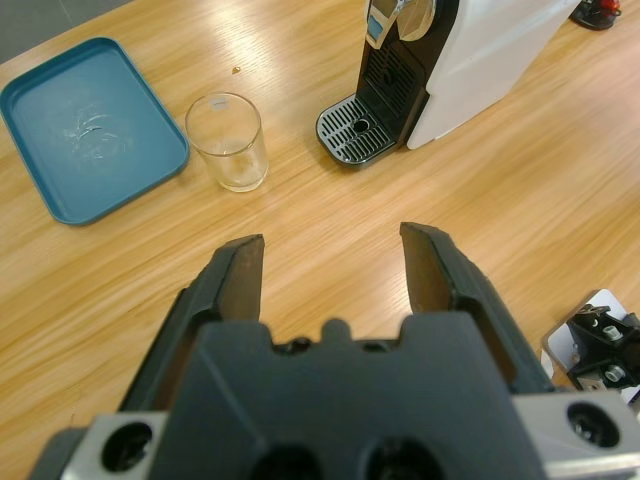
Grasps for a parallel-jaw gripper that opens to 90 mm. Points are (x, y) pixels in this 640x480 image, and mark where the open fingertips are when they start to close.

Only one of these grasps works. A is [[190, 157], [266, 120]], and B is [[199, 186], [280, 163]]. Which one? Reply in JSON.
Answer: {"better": "A", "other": "slips"}

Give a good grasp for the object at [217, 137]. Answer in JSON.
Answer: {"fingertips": [[185, 149], [268, 122]]}

